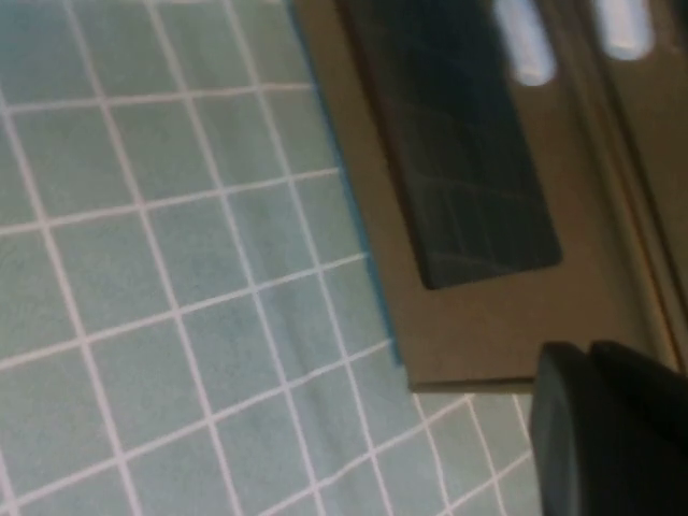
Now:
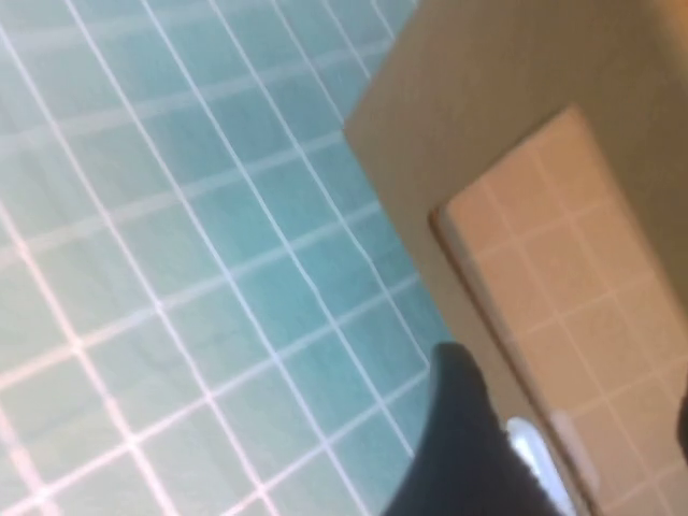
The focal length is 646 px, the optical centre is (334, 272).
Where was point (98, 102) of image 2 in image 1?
out of view
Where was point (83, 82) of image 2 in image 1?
out of view
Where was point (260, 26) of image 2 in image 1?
out of view
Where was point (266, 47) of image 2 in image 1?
out of view
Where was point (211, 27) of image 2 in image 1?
out of view
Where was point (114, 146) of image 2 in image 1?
out of view
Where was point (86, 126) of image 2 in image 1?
out of view
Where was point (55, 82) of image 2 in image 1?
out of view
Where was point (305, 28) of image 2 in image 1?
out of view
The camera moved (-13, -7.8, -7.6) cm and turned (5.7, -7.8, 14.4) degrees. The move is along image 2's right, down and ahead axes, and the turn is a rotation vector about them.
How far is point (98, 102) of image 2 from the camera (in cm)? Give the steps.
In image 1: out of view, so can't triangulate
Estimated depth: about 28.3 cm
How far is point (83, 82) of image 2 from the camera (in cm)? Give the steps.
In image 1: out of view, so can't triangulate
Estimated depth: about 28.4 cm
